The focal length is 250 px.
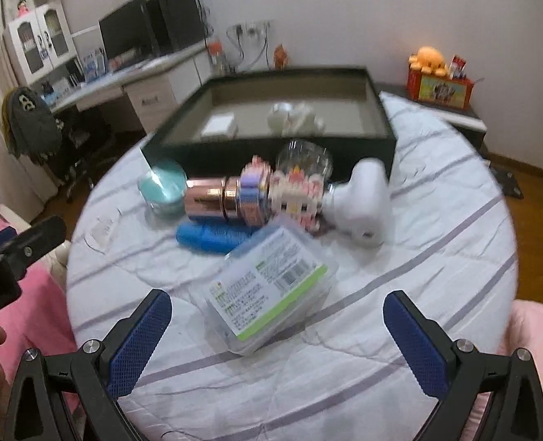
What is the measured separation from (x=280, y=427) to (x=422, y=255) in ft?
0.550

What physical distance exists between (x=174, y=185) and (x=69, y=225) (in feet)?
6.000

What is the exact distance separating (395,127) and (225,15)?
140.0cm

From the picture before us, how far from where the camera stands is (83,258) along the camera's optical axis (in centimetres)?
23.9

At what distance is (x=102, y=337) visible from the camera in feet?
0.568

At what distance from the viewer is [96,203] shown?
300mm

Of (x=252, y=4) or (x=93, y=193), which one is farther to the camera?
(x=252, y=4)

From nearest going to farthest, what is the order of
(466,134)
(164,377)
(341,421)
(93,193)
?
(341,421), (164,377), (93,193), (466,134)

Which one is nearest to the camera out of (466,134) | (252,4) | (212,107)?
(212,107)

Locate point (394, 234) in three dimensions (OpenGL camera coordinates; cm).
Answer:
(10.6, -1.2, -20.0)

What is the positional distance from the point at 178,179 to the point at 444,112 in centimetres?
122.2

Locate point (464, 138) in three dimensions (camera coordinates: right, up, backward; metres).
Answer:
(0.925, 0.397, -0.907)

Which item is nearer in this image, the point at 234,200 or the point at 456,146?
the point at 234,200

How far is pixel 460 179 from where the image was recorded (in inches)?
8.94

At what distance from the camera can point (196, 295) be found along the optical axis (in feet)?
0.632

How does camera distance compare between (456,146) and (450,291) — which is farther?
(456,146)

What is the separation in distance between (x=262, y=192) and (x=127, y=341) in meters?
0.154

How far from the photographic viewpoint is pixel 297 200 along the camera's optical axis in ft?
0.634

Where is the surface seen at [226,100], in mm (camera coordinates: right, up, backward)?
(-85, 224, -433)

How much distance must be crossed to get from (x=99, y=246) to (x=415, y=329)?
0.305m

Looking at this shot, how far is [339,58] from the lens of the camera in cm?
115.8

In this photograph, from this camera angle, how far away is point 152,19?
88.2 centimetres

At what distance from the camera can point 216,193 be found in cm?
21.4
